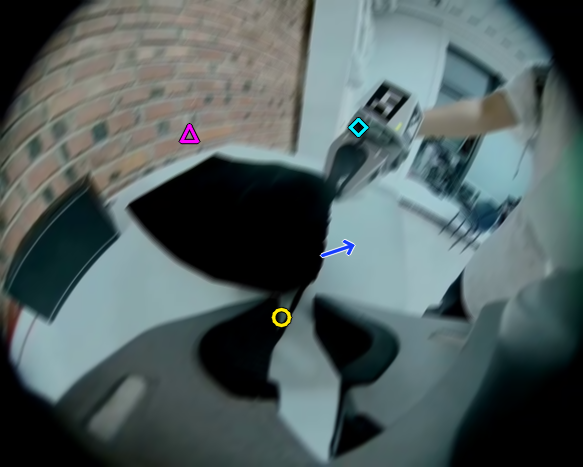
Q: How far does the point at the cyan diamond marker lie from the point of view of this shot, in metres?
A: The estimated depth of the point at the cyan diamond marker from the camera is 0.177 m.
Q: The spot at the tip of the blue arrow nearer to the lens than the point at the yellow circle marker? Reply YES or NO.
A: NO
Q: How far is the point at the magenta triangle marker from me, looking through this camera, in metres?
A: The point at the magenta triangle marker is at a depth of 0.331 m.
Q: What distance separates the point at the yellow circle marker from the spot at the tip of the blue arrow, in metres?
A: From the point at the yellow circle marker to the spot at the tip of the blue arrow it is 0.116 m.
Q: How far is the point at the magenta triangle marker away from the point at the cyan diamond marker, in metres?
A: The point at the magenta triangle marker and the point at the cyan diamond marker sit about 0.498 m from each other.
